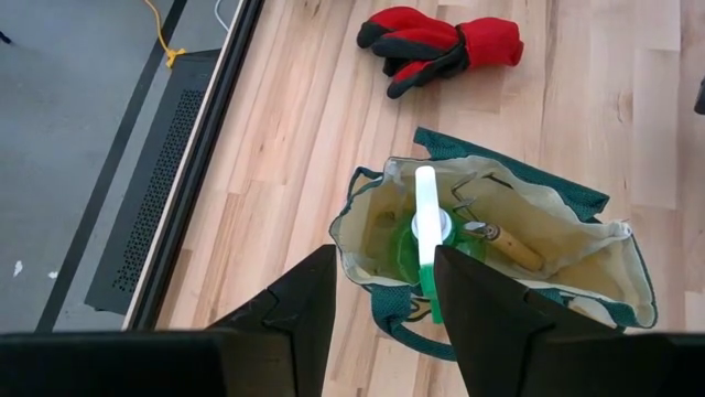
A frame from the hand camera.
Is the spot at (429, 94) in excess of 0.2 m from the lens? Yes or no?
Yes

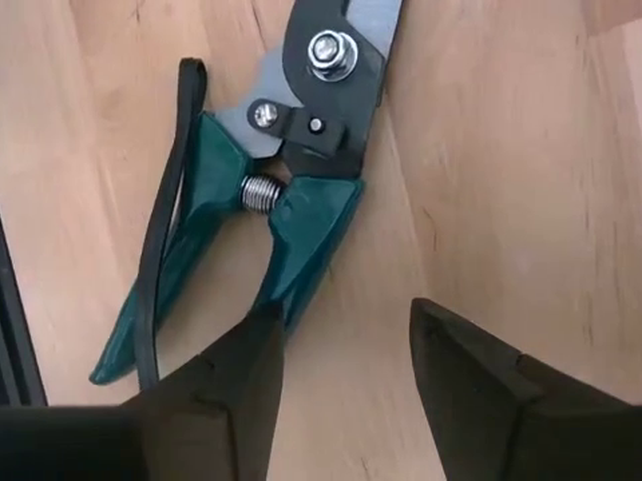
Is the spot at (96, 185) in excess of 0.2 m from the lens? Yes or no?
No

